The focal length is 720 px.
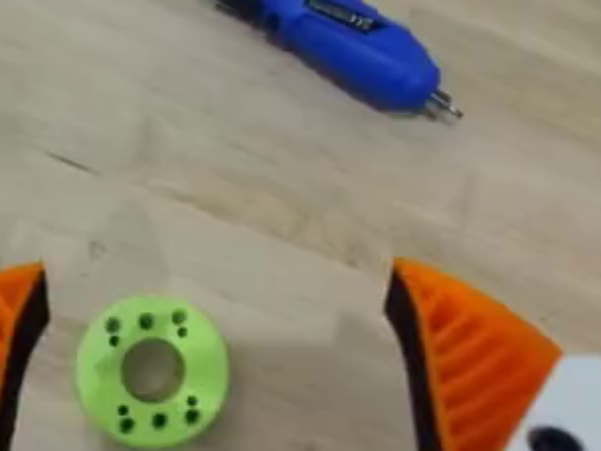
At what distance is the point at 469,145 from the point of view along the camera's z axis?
0.50 meters

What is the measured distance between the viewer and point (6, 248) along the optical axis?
1.394 feet

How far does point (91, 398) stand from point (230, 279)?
0.11 metres

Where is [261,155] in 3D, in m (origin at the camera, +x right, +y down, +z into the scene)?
(-0.026, -0.045, 0.468)

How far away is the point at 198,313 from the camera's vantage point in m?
0.42

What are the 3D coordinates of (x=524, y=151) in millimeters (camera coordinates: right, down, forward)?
(145, -48, 504)

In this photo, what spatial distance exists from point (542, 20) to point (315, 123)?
175mm

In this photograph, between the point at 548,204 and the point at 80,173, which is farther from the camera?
the point at 548,204

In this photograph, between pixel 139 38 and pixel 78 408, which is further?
pixel 139 38

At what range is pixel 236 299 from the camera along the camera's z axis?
1.467ft

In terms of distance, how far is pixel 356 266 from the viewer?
467 mm

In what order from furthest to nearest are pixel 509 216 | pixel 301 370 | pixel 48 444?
pixel 509 216
pixel 301 370
pixel 48 444

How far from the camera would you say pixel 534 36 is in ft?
1.71

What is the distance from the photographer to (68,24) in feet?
1.51

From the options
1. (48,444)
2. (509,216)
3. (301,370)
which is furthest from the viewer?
(509,216)

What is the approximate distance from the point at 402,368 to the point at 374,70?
184 millimetres

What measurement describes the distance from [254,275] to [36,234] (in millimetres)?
138

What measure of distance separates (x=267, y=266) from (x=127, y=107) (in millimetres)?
136

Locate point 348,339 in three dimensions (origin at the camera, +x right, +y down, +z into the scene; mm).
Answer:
(29, 71, 456)

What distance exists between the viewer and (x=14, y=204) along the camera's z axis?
431 mm

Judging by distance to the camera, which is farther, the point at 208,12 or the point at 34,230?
the point at 208,12

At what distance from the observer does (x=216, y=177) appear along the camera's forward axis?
460 millimetres

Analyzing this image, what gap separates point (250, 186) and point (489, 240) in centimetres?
15.8
